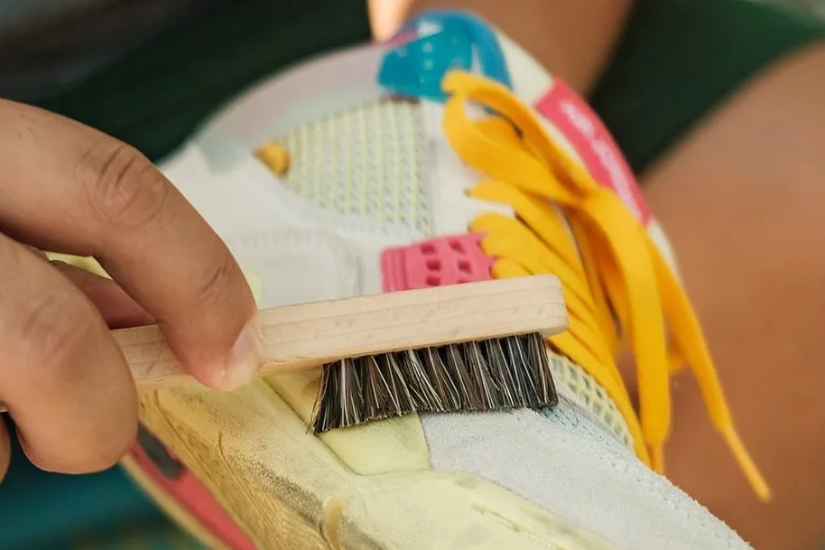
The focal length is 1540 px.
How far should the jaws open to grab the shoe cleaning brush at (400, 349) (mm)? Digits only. 33
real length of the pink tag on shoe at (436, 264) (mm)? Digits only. 34
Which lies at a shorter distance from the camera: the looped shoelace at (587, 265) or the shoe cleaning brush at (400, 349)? shoe cleaning brush
